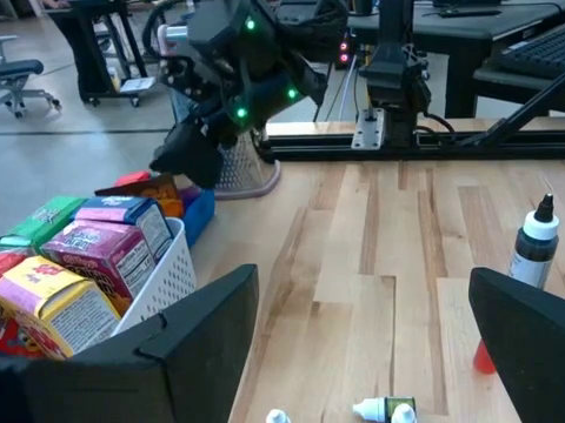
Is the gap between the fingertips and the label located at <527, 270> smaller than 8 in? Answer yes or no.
No.
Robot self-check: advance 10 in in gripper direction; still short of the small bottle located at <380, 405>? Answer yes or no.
No.
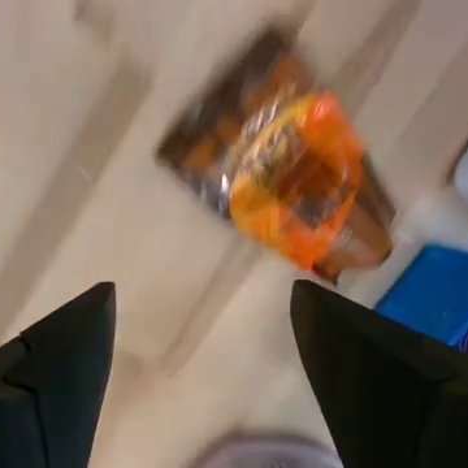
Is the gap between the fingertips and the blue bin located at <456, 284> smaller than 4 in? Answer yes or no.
No.
